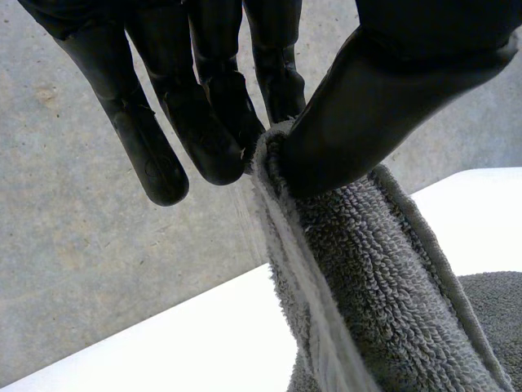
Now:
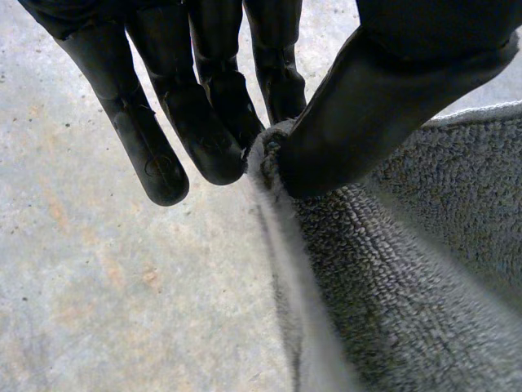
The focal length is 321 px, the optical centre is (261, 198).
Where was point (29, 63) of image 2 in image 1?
out of view
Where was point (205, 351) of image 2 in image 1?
[51, 154]
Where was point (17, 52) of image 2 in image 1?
out of view
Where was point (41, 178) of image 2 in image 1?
out of view
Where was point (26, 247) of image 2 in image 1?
out of view
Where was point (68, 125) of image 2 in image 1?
out of view
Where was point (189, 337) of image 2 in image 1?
[28, 134]
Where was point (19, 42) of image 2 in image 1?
out of view
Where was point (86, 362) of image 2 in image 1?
out of view
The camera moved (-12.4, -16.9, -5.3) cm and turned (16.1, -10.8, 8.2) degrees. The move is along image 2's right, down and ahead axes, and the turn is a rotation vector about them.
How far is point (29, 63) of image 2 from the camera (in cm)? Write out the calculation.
Match in image 1: out of view, so can't triangulate
Depth ≈ 62.3 cm
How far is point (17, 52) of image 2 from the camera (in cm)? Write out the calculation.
Match in image 1: out of view, so can't triangulate
Depth ≈ 62.2 cm
